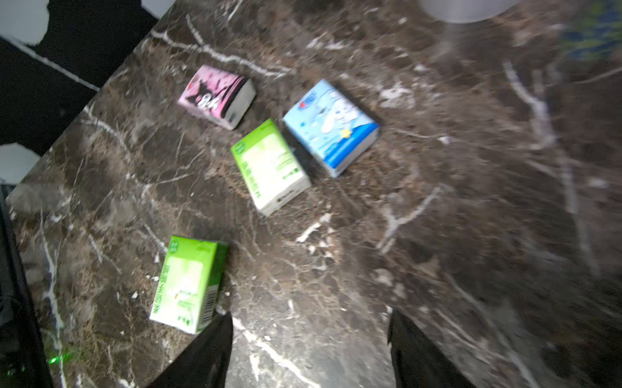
Prompt: Tapping the green pack near (184, 303) on its left edge sends it which way, toward the centre or away from the centre of the image?
A) away from the centre
B) toward the centre
Response: B

Prompt: Is the strip of image to the left of the green pack near (184, 303) narrower than the strip to its right?
A) no
B) yes
Response: B

Prompt: If the robot collected items in top-down order as shown in the photo, which of the light blue cartoon-print pack near (331, 127) or the green pack near (184, 303) would be collected later?
A) the light blue cartoon-print pack
B) the green pack
Response: B

